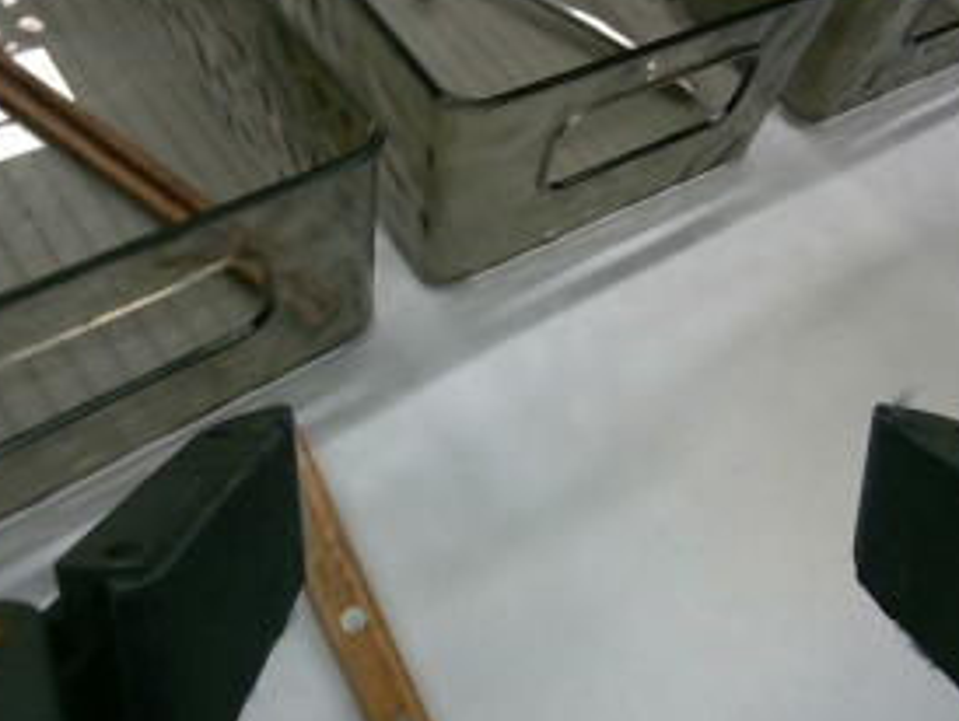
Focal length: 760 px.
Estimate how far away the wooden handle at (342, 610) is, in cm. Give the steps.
Physical size ~ 1.3 cm
Edge pixels: (318, 621), (369, 599)
Size in the image = sqrt((369 - 318)**2 + (621 - 599)**2) = 56 px
Depth = focal length * physical size / size in the image = 760 * 1.3 / 56 = 17.6 cm
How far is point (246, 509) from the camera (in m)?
0.079
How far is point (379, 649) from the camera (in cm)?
18.0
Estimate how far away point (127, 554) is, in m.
0.065
